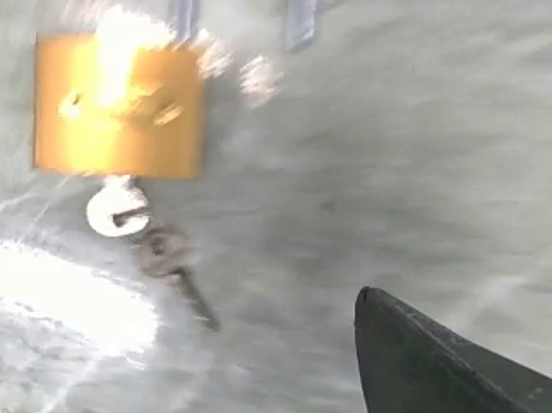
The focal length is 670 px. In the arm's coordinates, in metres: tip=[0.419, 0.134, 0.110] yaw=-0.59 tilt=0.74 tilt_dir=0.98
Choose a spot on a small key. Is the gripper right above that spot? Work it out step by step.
Small key: at (163, 251)
Going straight down, the gripper lands at: (176, 230)
Gap right in the picture ≈ -0.004 m
Gap up in the picture ≈ -0.008 m
Picture right, in the arm's axes = (cos(yaw), sin(yaw)) = (cos(-0.59), sin(-0.59)) = (0.831, -0.556)
Picture up, in the arm's axes = (-sin(yaw), cos(yaw)) = (0.556, 0.831)
Move = gap right × picture right + gap up × picture up = -0.004 × (0.831, -0.556) + (-0.008) × (0.556, 0.831) = (-0.008, -0.004) m
New position = tip + move = (0.419, 0.134) + (-0.008, -0.004) = (0.411, 0.130) m
Distance to move = √((-0.008)² + (-0.004)²) = 0.009 m
Lined up (within 0.02 m)? 0.009 < 0.02, so yes
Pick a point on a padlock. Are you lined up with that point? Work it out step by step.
Padlock: at (120, 105)
Going straight down, the gripper lands at: (176, 230)
Gap right in the picture ≈ -0.018 m
Gap up in the picture ≈ 0.045 m
Picture right, in the arm's axes = (cos(yaw), sin(yaw)) = (cos(-0.59), sin(-0.59)) = (0.831, -0.556)
Picture up, in the arm's axes = (-sin(yaw), cos(yaw)) = (0.556, 0.831)
Move = gap right × picture right + gap up × picture up = -0.018 × (0.831, -0.556) + 0.045 × (0.556, 0.831) = (0.010, 0.047) m
New position = tip + move = (0.419, 0.134) + (0.010, 0.047) = (0.429, 0.181) m
Distance to move = √(0.010² + 0.047²) = 0.048 m
Lined up (within 0.02 m)? 0.048 ≥ 0.02, so no
